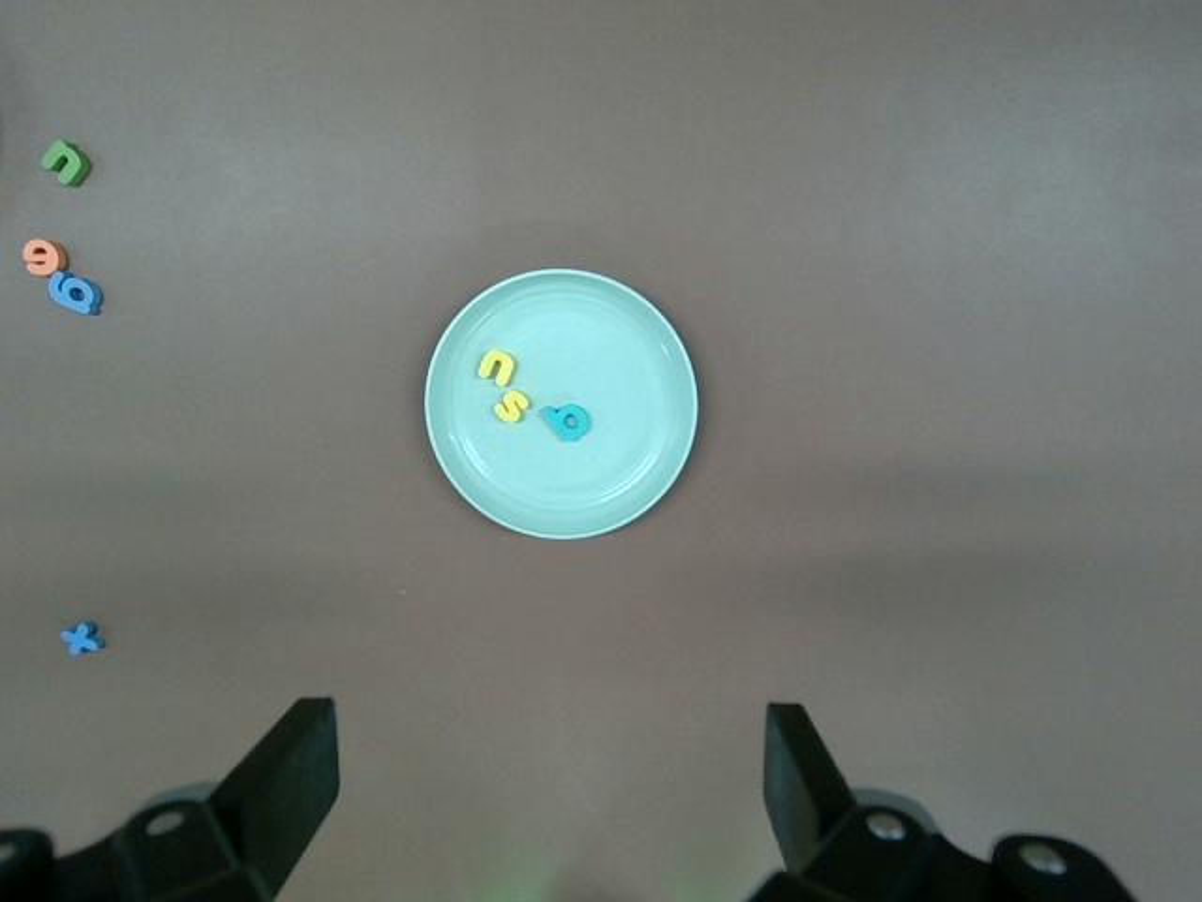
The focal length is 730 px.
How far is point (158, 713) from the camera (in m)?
0.614
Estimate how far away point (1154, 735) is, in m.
0.606
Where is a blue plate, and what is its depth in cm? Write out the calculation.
Location: (590, 346)
Endpoints: (465, 308), (657, 499)
Apparent span = sqrt((657 - 465)^2 + (499 - 308)^2) = 271 px
Real span ≈ 19.8 cm
Depth = focal length * real span / apparent span = 730 * 19.8 / 271 = 53.3 cm
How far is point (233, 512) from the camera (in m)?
0.576
